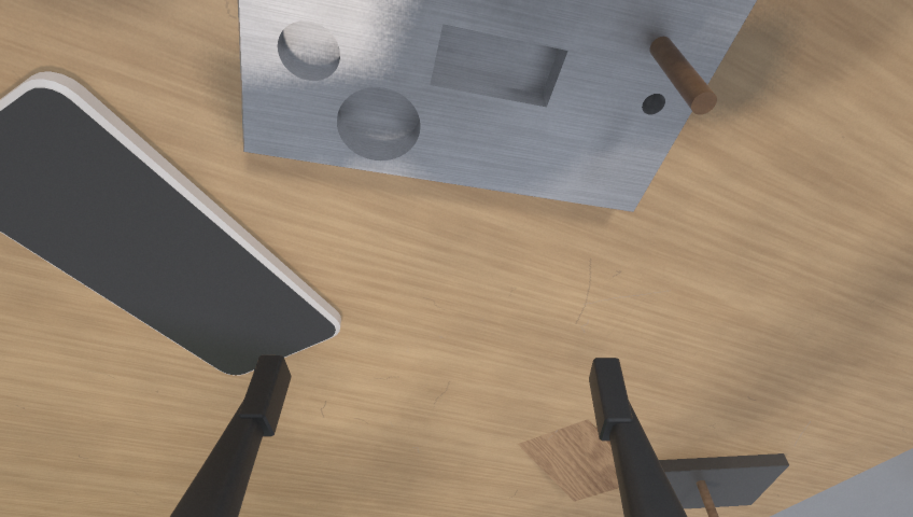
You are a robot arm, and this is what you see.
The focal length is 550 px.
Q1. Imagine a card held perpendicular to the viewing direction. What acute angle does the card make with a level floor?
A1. 44 deg.

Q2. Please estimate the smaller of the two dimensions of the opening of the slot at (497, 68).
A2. 1.9 cm.

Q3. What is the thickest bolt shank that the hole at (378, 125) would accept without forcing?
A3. 2.7 cm.

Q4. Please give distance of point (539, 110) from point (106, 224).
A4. 16.4 cm.

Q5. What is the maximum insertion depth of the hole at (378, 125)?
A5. 1.0 cm.

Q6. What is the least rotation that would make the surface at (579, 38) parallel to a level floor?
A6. 0 deg.

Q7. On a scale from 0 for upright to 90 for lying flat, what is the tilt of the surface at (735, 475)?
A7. 90 deg.

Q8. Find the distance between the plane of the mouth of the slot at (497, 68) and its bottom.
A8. 0.9 cm.

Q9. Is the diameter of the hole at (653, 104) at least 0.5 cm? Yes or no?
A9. Yes.

